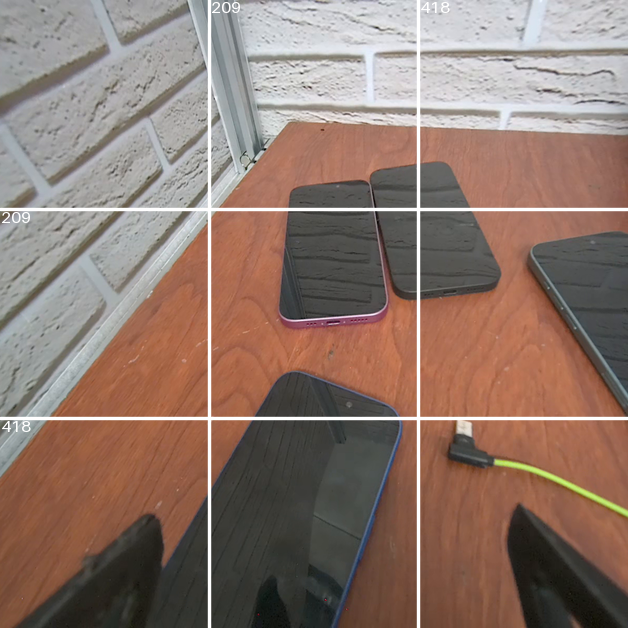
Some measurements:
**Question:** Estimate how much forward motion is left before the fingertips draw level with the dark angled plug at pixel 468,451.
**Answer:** 2.3 inches more.

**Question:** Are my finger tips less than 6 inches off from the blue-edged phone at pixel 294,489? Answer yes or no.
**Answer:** Yes

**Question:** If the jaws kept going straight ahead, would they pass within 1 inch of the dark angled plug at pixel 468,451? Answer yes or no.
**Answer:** No

